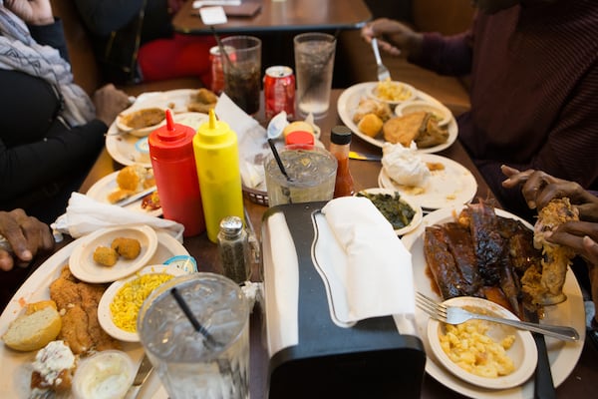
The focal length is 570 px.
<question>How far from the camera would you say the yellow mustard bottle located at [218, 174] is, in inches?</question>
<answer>Around 29 in.</answer>
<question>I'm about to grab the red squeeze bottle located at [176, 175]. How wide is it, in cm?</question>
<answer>Around 6 cm.</answer>
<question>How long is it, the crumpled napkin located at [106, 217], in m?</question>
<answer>Around 0.18 m.</answer>
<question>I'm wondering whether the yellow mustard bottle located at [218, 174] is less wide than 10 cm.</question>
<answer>Yes.</answer>
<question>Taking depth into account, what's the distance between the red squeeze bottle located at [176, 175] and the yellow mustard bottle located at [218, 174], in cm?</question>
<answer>Around 6 cm.</answer>
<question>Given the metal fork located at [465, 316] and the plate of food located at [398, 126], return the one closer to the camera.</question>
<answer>The metal fork.</answer>
